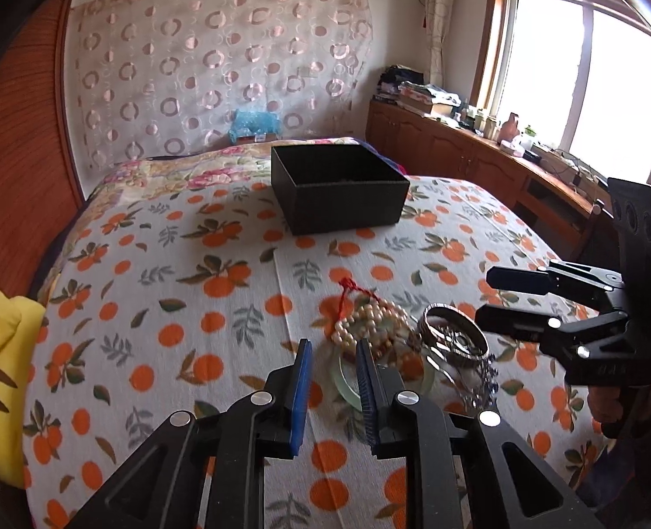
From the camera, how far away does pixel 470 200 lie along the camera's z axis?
404 mm

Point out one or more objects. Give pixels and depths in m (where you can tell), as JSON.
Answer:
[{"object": "floral bed", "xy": [174, 171], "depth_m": 1.083}, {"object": "black open box", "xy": [339, 192], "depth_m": 0.250}, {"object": "pale green bangle", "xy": [348, 382]}, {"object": "red cord", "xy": [348, 289]}, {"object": "yellow plush toy", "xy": [3, 367]}, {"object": "pearl bracelet", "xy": [369, 321]}]

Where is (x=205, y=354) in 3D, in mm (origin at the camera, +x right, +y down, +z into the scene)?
(-83, 61, 165)

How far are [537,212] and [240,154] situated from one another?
150.3 centimetres

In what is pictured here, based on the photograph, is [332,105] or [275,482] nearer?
[275,482]

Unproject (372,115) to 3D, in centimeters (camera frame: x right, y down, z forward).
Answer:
(39.7, -130.0, 204.8)

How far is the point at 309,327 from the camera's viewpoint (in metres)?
0.191

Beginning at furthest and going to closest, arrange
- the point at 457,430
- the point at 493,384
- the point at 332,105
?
the point at 332,105 → the point at 493,384 → the point at 457,430

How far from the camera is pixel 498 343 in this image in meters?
0.191

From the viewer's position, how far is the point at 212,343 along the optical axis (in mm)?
172

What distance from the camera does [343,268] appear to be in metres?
0.242

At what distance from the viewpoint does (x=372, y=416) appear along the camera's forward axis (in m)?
0.071

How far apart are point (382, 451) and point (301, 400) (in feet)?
0.104

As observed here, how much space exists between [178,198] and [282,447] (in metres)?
0.346

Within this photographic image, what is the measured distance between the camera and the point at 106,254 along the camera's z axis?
227 mm

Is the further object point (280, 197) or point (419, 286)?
point (280, 197)

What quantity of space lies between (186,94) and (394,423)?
7.026 ft

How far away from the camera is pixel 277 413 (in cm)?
7.2
